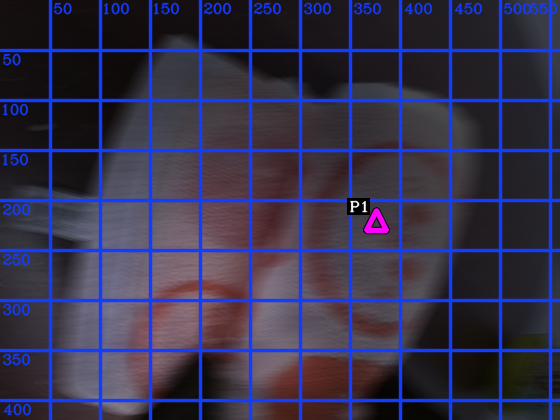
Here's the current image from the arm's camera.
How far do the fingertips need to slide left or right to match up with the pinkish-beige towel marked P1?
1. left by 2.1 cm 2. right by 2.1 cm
2
